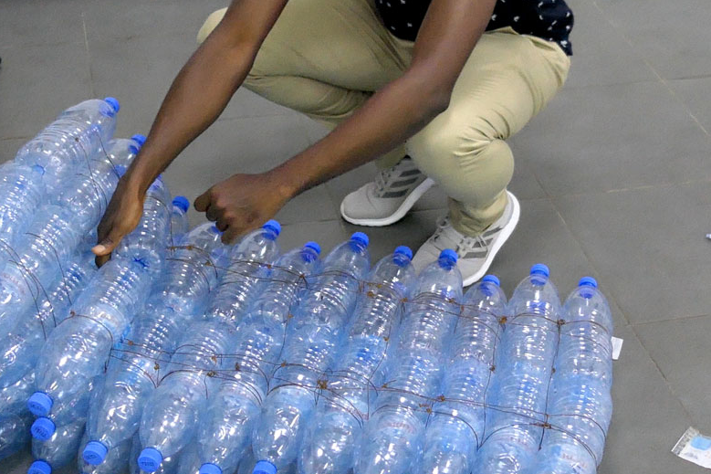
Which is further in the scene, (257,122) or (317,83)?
(257,122)

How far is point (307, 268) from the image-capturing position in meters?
2.43

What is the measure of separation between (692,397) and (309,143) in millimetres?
1239

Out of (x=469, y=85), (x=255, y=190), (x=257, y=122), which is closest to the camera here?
(x=255, y=190)

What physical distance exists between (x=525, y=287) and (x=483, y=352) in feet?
0.76

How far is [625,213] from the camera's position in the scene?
2830 millimetres

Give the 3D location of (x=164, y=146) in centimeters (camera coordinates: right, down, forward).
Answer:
(-35, -17, 218)

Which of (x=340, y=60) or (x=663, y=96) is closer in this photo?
(x=340, y=60)

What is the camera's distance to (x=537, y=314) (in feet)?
7.77

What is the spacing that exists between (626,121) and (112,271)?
60.4 inches

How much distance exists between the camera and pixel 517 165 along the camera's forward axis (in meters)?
3.00

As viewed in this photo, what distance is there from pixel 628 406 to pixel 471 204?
0.55 metres

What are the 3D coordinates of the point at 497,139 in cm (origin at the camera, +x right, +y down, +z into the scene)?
(30, -21, 248)

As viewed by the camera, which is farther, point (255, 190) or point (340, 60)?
point (340, 60)

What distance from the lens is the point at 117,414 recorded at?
208 centimetres

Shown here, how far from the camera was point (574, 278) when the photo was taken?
8.63ft

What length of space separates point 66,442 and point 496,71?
112 centimetres

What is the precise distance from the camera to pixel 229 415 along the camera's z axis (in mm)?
2071

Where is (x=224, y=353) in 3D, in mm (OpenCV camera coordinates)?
(-240, 212, 2185)

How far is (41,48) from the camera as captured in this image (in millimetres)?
3481

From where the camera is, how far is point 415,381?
2163 mm

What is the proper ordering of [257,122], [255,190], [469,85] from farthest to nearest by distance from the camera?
1. [257,122]
2. [469,85]
3. [255,190]

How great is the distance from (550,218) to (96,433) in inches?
48.3
